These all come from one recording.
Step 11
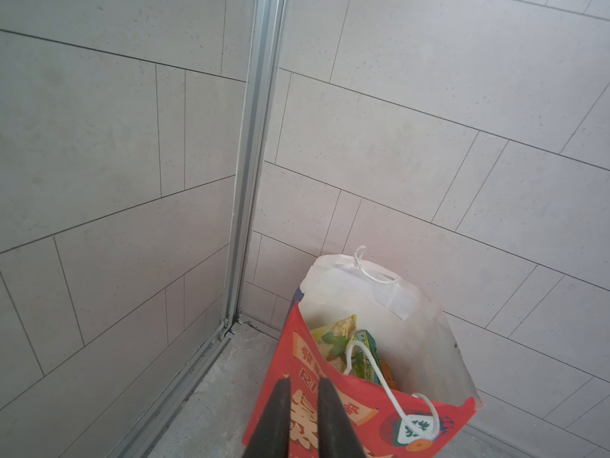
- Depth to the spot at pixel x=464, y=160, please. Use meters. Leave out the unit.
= 0.371
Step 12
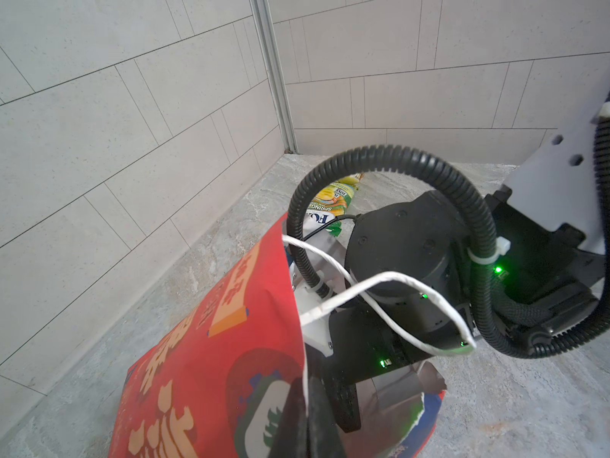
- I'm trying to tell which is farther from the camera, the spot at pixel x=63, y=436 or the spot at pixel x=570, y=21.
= spot at pixel x=570, y=21
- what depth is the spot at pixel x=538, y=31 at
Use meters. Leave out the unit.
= 0.501
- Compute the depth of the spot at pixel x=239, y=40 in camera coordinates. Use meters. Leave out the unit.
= 0.654
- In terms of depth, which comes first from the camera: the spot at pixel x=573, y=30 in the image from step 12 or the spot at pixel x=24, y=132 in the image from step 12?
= spot at pixel x=24, y=132 in the image from step 12
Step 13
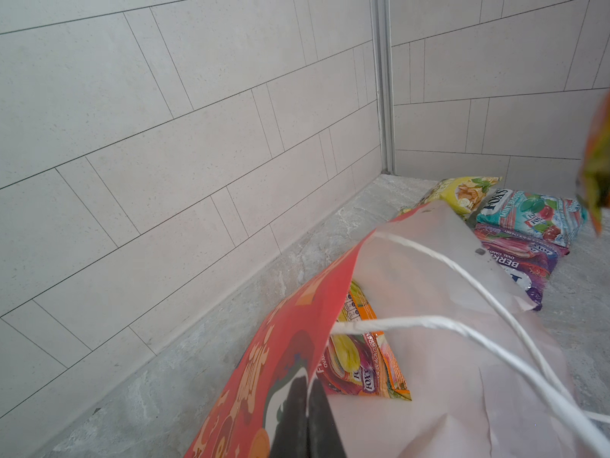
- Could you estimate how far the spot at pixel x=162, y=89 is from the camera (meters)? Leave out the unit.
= 0.412
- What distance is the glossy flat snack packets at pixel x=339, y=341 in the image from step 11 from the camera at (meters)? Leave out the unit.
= 0.328
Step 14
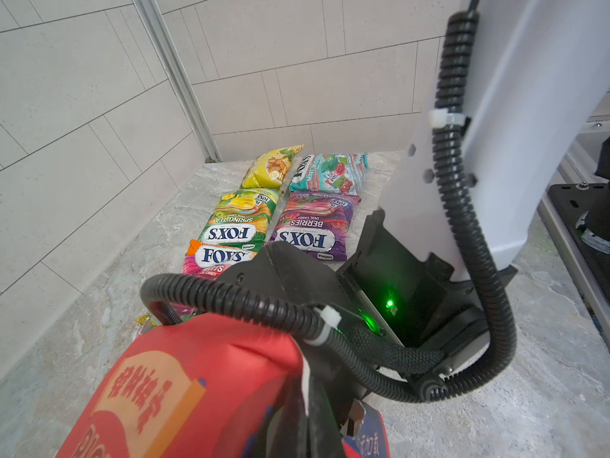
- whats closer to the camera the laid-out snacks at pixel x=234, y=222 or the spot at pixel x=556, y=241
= spot at pixel x=556, y=241
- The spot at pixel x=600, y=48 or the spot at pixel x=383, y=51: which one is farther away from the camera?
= spot at pixel x=383, y=51
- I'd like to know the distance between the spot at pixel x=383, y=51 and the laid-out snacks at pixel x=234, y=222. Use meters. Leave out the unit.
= 0.442
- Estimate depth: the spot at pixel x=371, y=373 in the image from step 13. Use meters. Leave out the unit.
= 0.285
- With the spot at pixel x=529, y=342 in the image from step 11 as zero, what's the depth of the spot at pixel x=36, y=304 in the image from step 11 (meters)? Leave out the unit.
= -0.234
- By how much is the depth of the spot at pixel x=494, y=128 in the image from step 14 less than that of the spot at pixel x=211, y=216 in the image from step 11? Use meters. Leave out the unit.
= 0.310
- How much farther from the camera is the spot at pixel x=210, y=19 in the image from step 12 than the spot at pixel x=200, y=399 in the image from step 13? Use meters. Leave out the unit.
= 0.201
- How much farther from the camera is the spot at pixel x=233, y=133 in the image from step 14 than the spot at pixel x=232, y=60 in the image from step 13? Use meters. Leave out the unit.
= 0.293
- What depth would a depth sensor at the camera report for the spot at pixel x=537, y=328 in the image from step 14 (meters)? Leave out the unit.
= 0.262
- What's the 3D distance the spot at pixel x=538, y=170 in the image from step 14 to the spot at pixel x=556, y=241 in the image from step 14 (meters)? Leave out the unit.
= 0.340
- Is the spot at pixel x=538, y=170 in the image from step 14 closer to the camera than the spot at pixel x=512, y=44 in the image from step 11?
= Yes.
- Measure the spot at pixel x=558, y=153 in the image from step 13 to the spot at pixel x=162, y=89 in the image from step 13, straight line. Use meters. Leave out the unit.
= 0.806
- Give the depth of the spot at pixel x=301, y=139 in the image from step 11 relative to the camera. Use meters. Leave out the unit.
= 0.432
